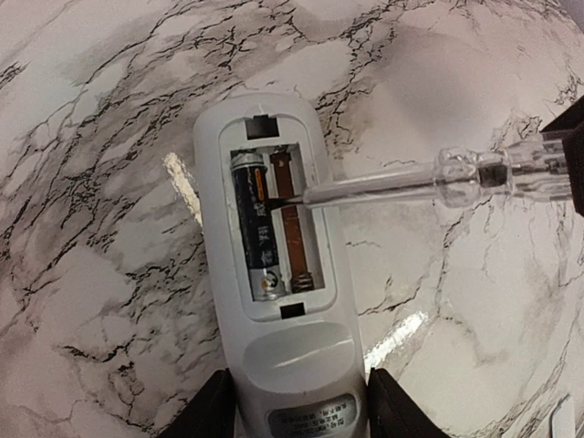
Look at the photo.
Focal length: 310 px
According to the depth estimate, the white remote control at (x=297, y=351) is 82 millimetres from the camera.
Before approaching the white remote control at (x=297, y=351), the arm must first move 1 millimetre to the left and 20 millimetres up.
